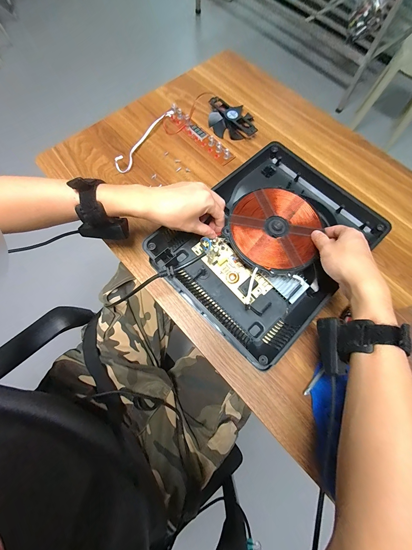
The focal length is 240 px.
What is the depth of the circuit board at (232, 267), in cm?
40.0
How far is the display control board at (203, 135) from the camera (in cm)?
53.4
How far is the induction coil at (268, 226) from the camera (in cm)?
39.0
